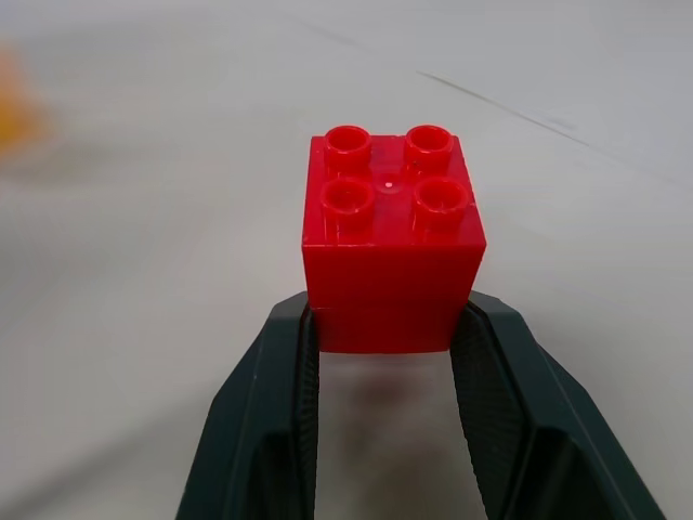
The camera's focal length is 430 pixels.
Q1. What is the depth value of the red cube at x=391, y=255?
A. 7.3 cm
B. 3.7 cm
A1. A. 7.3 cm

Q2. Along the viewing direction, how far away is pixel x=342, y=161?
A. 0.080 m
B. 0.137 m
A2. A. 0.080 m

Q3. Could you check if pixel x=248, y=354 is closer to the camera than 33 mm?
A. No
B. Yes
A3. A. No

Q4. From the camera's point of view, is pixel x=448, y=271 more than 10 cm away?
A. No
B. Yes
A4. A. No

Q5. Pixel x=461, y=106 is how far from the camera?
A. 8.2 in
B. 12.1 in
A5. A. 8.2 in

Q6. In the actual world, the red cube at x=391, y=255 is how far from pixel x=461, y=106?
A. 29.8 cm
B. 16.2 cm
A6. B. 16.2 cm

